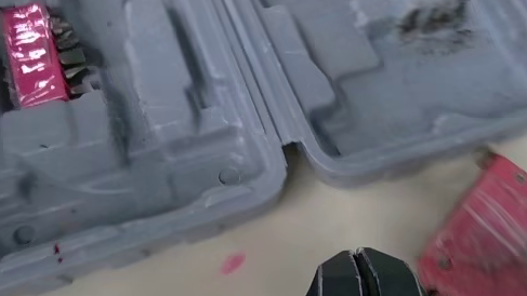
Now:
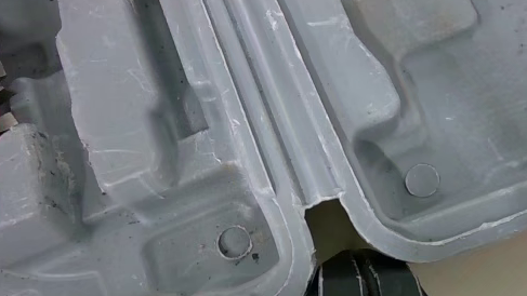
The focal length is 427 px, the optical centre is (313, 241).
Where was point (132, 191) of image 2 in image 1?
moved
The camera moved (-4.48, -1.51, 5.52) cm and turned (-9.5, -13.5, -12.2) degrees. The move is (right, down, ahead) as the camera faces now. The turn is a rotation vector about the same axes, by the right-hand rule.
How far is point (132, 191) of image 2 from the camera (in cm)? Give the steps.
Match in image 1: it moved, so can't triangulate
Estimated depth ≈ 9.7 cm
